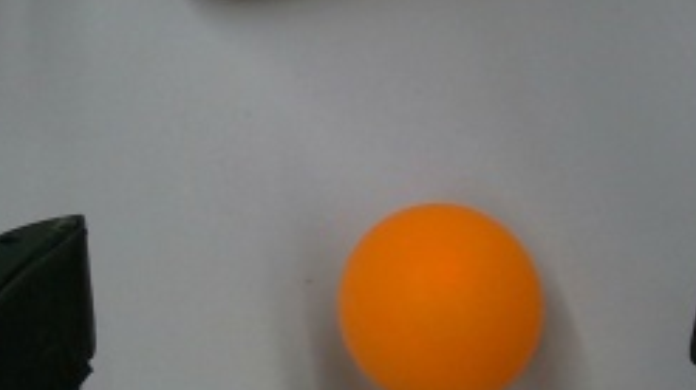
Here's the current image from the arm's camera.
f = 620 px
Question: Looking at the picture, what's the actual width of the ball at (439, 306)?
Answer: Approximately 0.038 metres.

